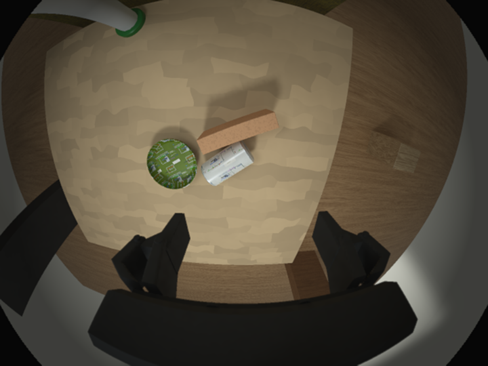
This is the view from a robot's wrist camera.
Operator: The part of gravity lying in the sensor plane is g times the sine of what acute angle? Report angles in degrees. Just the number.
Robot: 29
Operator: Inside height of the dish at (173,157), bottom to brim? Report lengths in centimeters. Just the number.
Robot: 3
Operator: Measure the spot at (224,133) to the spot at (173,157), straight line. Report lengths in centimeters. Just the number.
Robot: 19
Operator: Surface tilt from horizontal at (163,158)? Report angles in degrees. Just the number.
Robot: 0
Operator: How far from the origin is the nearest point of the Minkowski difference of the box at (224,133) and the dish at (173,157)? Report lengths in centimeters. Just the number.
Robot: 4
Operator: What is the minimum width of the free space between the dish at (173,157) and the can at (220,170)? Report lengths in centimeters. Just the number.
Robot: 1
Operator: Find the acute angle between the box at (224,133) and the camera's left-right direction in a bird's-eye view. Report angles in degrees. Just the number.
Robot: 19
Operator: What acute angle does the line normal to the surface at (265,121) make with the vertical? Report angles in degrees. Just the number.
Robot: 0
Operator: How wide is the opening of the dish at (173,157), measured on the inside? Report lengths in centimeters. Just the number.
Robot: 14
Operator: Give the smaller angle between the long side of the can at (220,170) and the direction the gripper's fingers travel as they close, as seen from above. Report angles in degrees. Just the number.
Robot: 32
